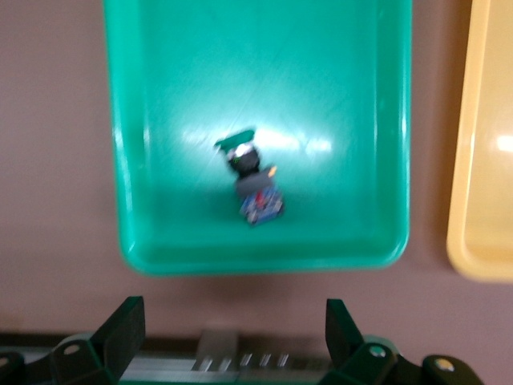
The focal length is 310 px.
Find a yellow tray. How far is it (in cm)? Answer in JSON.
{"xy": [479, 237], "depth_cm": 29.4}
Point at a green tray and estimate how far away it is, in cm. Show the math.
Location: (310, 72)
Edges: (113, 137), (408, 137)
Apparent size = 408 − 113 = 295 px
Real size ≈ 24.9 cm
Depth = focal length × real size ÷ apparent size = 310 × 24.9 ÷ 295 = 26.2 cm
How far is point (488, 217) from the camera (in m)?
0.293
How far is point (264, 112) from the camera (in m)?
0.282
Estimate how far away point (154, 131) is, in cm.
28.1
